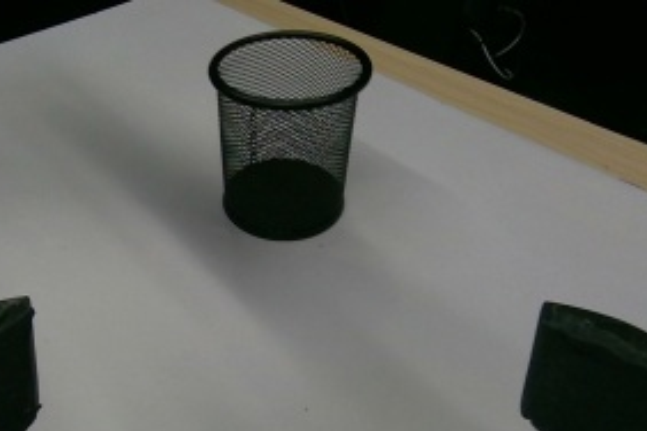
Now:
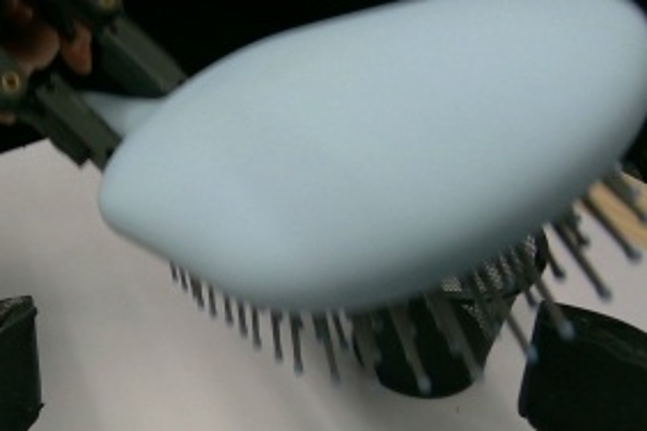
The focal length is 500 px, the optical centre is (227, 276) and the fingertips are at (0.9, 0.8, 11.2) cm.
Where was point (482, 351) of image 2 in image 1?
[338, 192]
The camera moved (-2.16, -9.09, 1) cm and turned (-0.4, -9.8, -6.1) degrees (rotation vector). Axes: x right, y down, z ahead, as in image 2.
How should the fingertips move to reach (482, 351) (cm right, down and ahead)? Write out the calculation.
Match in image 1: (338, 192)
Lens distortion: small
With the camera's turn undone = (338, 192) rotated by (0.4, 9.8, 6.1) degrees = (441, 201)
Parallax in y = 201 - 351 = -150 px
Pixels from centre = 201 - 276 = -75 px
Depth = (focal length * move down - pixels from centre * move ahead) / parallax = (500 * (-9.09) - (-75) * 1) / (-150) = (-4545 - (-75)) / (-150) = -4470 / (-150) = 29.8 cm
Right of the camera: about 15.4 cm
Down from the camera: about 4.5 cm
From the fingertips = (right, down, depth) - fingertips = (15.4, 4.5, 29.8) - (0.9, 0.8, 11.2) = (14.5, 3.7, 18.6) cm
Is that point where the fingertips would close? no
